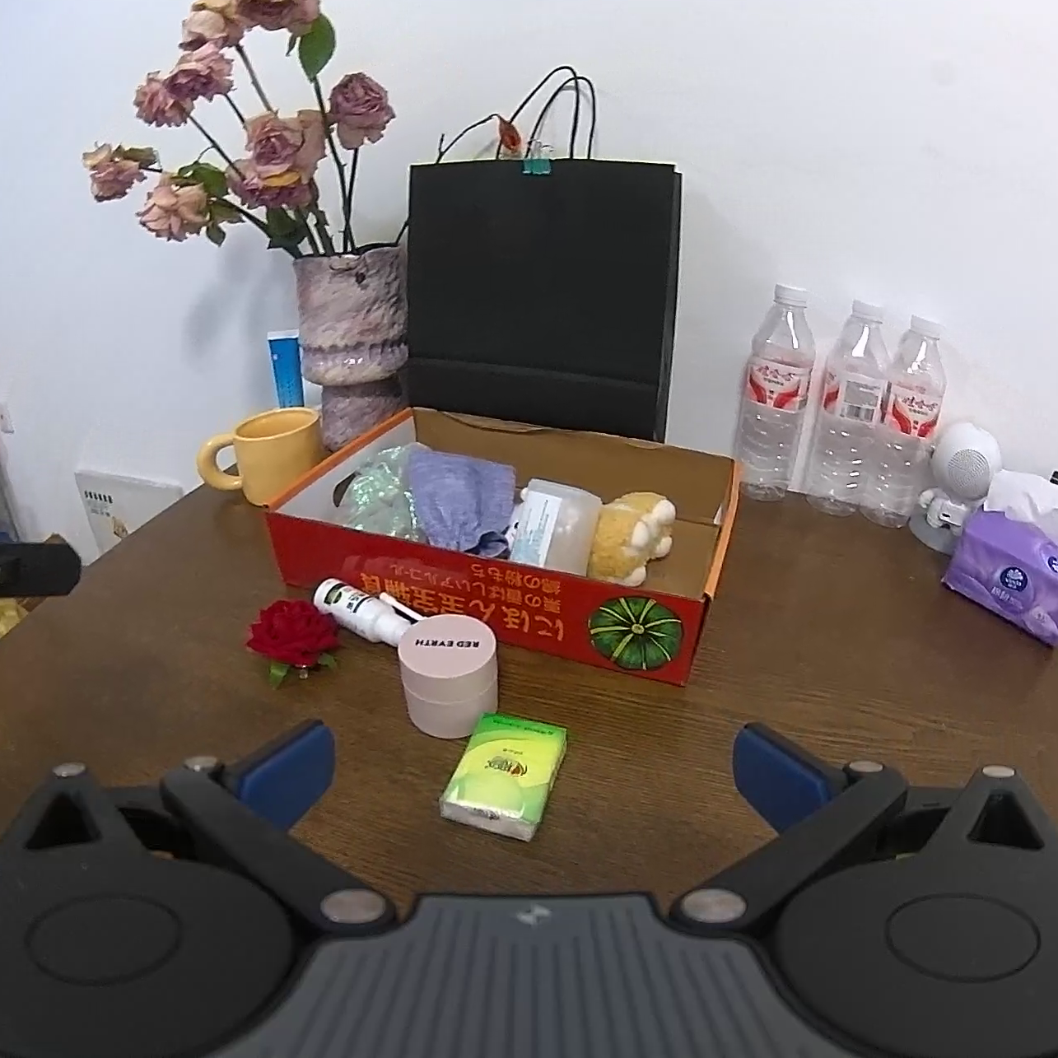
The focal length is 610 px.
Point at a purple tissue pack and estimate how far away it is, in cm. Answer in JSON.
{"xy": [1018, 577], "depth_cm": 42.1}
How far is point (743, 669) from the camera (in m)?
0.405
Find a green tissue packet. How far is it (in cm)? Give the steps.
Position in the image: (504, 766)
Opposite edges: (460, 758), (551, 789)
Size in the image = sqrt((551 - 460)^2 + (789 - 758)^2) = 96 px
Physical size: about 5.0 cm
Depth = focal length * physical size / size in the image = 610 * 5.0 / 96 = 31.8 cm
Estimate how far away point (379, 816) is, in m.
0.304
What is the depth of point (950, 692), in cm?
37.6
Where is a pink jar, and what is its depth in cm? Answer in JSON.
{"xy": [450, 676], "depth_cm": 32.3}
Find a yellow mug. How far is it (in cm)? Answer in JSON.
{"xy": [273, 454], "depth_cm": 56.2}
